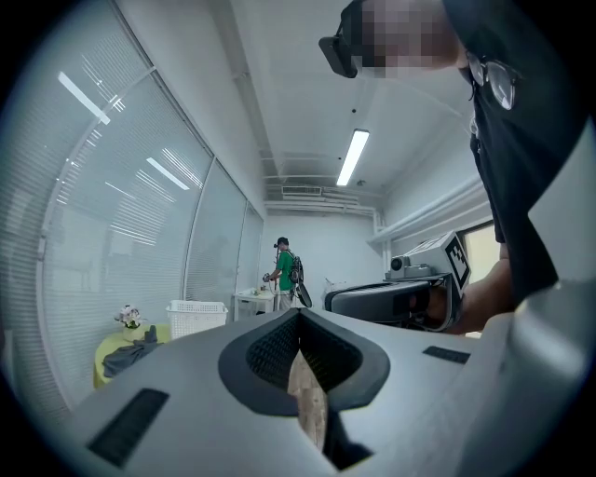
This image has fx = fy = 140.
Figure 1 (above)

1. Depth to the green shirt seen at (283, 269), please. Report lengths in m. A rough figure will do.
About 2.3 meters
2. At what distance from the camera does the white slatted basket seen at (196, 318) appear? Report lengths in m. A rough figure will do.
About 0.7 meters
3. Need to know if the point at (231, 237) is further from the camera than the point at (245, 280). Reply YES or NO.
NO
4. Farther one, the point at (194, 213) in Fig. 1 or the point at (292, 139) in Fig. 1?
The point at (292, 139) in Fig. 1
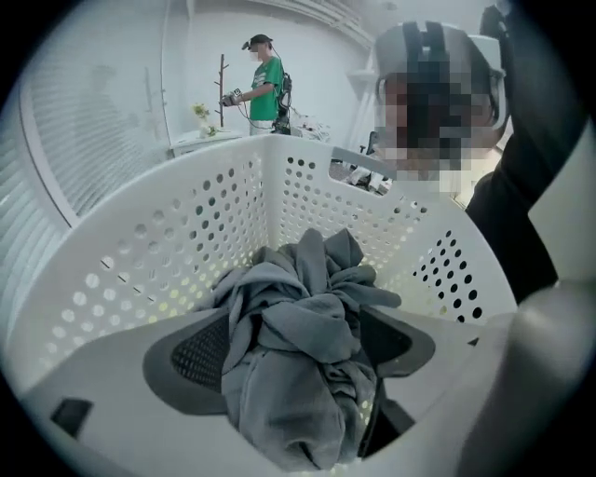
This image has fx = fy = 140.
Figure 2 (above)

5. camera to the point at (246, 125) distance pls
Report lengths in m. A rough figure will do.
About 1.7 meters
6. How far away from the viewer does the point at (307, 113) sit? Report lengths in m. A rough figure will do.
About 2.0 meters
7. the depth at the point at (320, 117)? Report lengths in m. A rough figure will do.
About 2.1 meters
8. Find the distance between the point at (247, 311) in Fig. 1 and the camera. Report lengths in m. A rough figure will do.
About 2.3 meters
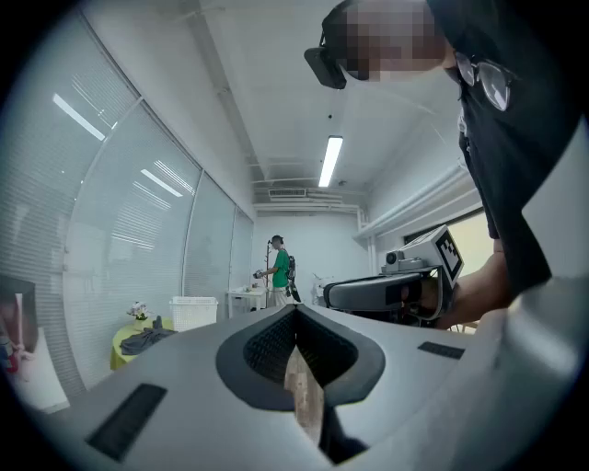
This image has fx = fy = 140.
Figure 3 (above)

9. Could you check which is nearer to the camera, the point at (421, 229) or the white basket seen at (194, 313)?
The white basket seen at (194, 313)
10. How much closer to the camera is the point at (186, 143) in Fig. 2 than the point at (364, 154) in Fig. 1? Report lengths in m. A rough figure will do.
1.6 meters
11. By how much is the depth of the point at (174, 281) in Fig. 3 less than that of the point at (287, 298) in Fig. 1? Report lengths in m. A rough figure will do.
1.2 meters
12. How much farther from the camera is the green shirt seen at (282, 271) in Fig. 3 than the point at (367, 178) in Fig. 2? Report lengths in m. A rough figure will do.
0.4 meters
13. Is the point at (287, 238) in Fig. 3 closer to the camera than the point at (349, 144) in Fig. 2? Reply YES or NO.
NO
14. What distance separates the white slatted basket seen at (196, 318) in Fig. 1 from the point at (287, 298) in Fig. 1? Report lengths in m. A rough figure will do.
About 1.7 meters
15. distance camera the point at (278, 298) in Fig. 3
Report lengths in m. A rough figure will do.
About 2.3 meters
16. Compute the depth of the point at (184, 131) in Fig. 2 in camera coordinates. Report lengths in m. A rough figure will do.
About 1.1 meters
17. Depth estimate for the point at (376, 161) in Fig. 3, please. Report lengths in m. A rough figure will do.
About 2.5 meters
